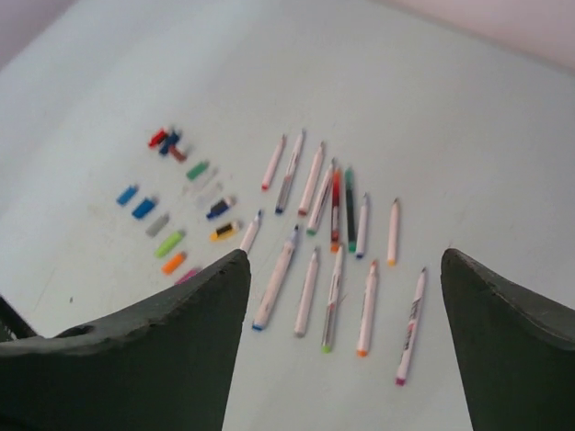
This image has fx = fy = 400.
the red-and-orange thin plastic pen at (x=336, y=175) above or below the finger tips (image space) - Above
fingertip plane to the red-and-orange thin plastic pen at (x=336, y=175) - 29.8 cm
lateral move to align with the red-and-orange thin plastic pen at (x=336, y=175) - Left by 1.3 cm
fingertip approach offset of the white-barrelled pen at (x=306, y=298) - 14.3 cm
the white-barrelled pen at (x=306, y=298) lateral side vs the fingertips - Left
